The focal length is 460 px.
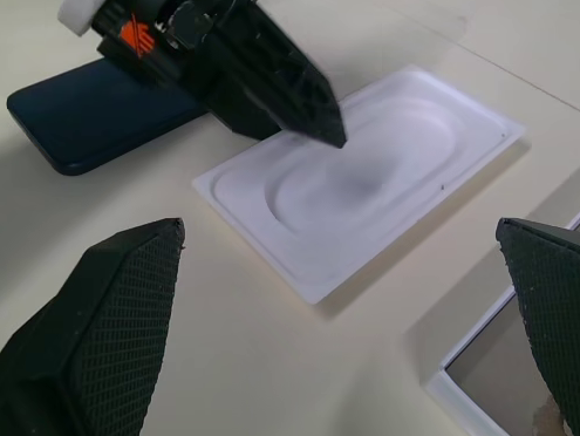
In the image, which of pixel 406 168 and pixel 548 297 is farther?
pixel 406 168

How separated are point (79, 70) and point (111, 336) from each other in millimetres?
260

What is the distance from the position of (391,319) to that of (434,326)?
0.02 metres

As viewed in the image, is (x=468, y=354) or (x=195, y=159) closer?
(x=468, y=354)

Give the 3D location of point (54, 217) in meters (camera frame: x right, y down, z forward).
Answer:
(-0.112, 0.000, 0.222)

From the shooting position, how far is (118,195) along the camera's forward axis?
0.23m

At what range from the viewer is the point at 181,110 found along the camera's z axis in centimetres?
25.9

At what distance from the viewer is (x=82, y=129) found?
0.25 meters

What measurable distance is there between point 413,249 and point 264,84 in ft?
0.32

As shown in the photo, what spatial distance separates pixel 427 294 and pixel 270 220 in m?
0.08

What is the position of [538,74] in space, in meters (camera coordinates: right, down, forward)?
(0.163, -0.094, 0.294)

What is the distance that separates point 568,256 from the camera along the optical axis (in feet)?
0.25

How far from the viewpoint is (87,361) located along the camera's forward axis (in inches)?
2.43

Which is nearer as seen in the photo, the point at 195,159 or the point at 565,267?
the point at 565,267

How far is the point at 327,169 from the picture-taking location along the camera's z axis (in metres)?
0.24

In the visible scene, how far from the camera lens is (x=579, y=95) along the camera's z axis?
0.917 feet

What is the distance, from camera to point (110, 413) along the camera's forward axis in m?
0.07

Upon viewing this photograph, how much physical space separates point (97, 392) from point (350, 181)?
185mm

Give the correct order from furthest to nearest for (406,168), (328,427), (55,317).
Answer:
(406,168)
(328,427)
(55,317)

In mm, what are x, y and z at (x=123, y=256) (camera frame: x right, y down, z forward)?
(-27, 6, 75)

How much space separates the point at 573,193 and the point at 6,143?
302mm

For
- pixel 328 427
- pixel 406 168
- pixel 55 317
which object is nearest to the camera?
pixel 55 317

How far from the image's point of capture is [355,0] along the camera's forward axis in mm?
354
